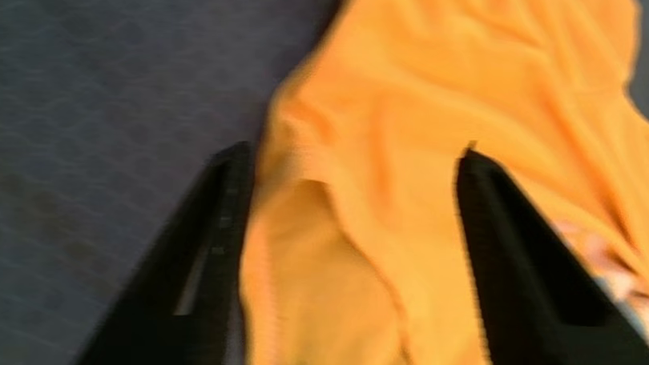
<question>Could you estimate how far the surface at column 14, row 258 is from the camera?</question>
<answer>~5.2 in</answer>
<question>Tell me the distance between the surface at column 294, row 208 and the surface at column 523, row 305.</question>
<answer>~3.8 in</answer>
<question>What's the range from the camera to the surface at column 296, row 142?</question>
<answer>~6.3 in</answer>
<question>Say which is nearer to the lens: the surface at column 523, row 305 or the surface at column 528, row 113.</question>
<answer>the surface at column 523, row 305</answer>
<question>How much distance separates the camera from the surface at column 294, row 208?</question>
<answer>~6.8 in</answer>
<question>Depth check: is the surface at column 380, row 274 in front of the surface at column 88, row 194 from the camera's point of view?</question>
<answer>no</answer>
<question>What is the true 3D distance from the surface at column 528, row 113 to the surface at column 14, row 258?</question>
<answer>~8.0 in</answer>
